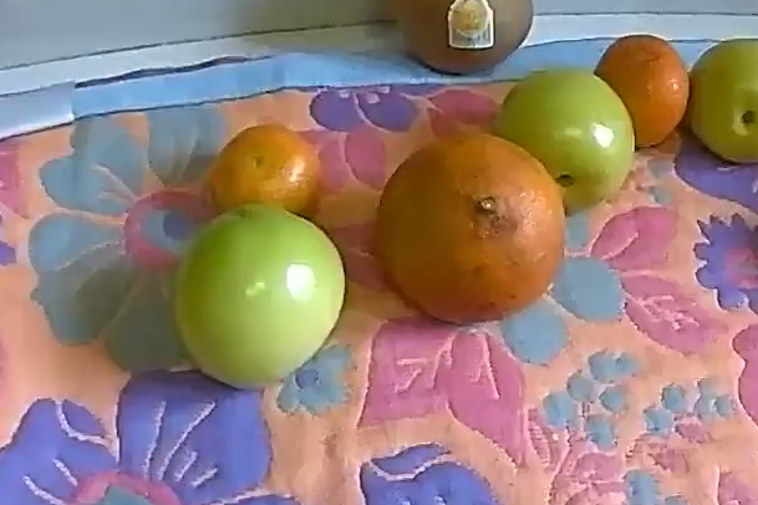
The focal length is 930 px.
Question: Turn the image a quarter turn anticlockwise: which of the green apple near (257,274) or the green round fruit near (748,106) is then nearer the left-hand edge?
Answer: The green round fruit

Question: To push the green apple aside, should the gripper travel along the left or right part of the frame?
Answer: Left

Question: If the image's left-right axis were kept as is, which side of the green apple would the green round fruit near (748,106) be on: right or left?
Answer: Right

